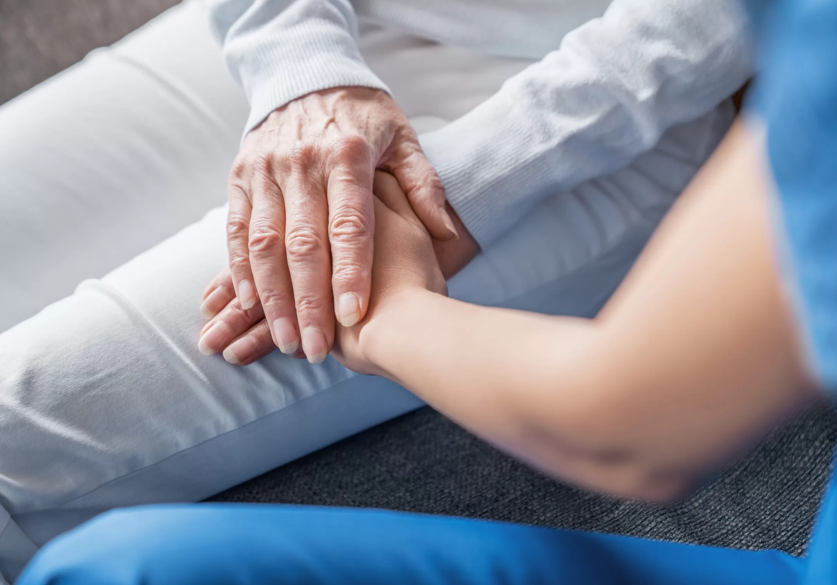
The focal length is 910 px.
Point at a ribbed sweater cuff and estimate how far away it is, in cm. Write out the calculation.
Location: (300, 69)
Edges: (244, 83), (360, 58)
Span in the image = √((360 - 244)² + (83 - 58)²) = 119 px
Real span ≈ 7.5 cm
Distance from the camera = focal length × real span / span in the image = 910 × 7.5 / 119 = 57.4 cm
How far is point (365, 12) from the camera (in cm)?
62.9
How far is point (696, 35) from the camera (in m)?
0.53
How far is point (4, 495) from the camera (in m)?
0.49
